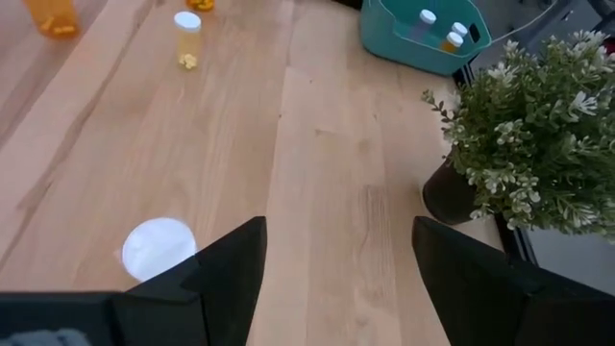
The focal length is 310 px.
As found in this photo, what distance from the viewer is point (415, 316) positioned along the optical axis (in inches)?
12.00

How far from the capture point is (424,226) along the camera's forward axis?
9.7 centimetres

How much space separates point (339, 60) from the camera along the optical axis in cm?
47.4

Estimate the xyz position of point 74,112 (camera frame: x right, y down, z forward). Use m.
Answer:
(-0.229, -0.061, 0.302)

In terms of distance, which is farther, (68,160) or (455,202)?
(455,202)

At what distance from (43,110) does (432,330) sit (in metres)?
0.431

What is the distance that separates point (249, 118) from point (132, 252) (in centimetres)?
20.7

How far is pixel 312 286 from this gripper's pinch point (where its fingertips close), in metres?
0.198

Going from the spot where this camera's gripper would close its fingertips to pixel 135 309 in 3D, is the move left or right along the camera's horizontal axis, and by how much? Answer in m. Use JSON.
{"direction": "left", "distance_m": 0.033}

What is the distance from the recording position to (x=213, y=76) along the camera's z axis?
380mm

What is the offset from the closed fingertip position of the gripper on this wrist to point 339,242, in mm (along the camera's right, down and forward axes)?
(21, 51, 211)

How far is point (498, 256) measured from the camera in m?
0.074

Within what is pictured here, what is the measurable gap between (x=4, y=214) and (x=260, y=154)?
21.9cm

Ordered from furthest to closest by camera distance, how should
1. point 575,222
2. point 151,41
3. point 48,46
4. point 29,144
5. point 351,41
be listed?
point 351,41, point 151,41, point 48,46, point 29,144, point 575,222

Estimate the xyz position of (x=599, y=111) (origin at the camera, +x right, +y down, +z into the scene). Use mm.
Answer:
(199, -43, 211)

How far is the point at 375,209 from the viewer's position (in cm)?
35.5

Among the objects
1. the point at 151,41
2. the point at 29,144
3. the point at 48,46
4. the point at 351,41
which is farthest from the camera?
the point at 351,41

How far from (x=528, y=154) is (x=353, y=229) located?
0.562 feet

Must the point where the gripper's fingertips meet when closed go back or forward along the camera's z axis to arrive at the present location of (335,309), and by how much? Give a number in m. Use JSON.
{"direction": "forward", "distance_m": 0.175}

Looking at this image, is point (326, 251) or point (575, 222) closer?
point (575, 222)

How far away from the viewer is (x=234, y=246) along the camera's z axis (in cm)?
8.0

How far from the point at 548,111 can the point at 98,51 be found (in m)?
0.440

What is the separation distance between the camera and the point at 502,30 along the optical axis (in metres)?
2.763

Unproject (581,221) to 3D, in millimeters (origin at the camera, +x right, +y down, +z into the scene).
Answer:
(199, 34, 225)

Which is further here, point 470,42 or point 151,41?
point 470,42

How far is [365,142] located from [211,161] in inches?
7.64

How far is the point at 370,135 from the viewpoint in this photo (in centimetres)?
41.2
